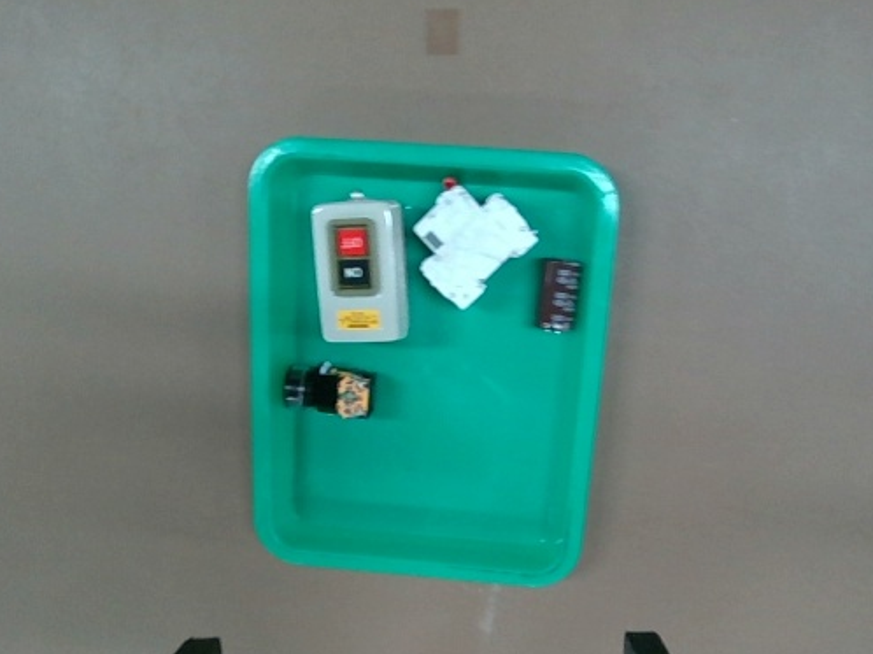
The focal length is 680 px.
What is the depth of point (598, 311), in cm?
48.7
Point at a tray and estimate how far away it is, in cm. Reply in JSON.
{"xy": [461, 484], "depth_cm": 55.8}
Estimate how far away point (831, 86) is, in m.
0.464
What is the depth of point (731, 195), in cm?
48.7
